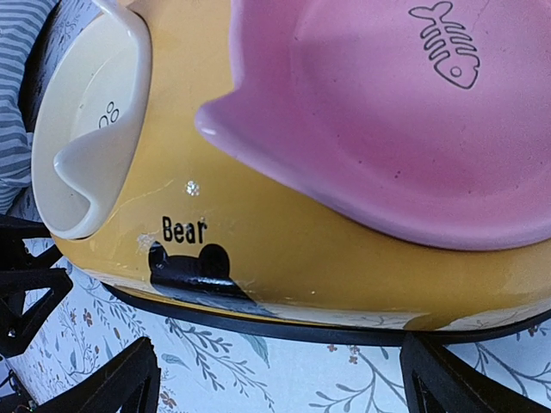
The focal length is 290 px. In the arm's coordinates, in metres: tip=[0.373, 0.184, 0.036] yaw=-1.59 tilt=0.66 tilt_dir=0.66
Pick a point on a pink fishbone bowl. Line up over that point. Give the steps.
Pink fishbone bowl: pixel (402, 111)
Where the gripper would land: (300, 337)
Offset right in the picture ≈ 0.043 m
Offset up in the picture ≈ 0.076 m
Picture right, in the arm's axes = (cos(yaw), sin(yaw)) = (cos(-1.59), sin(-1.59)) = (-0.019, -1.000)
Picture up, in the arm's axes = (-sin(yaw), cos(yaw)) = (1.000, -0.019)
Move = offset right × picture right + offset up × picture up = 0.043 × (-0.019, -1.000) + 0.076 × (1.000, -0.019) = (0.075, -0.044) m
Target = tip + move = (0.373, 0.184) + (0.075, -0.044) = (0.448, 0.140) m
Distance to move = √(0.075² + (-0.044)²) = 0.087 m
Lined up before moving (within 0.02 m)? 0.087 ≥ 0.02, so no
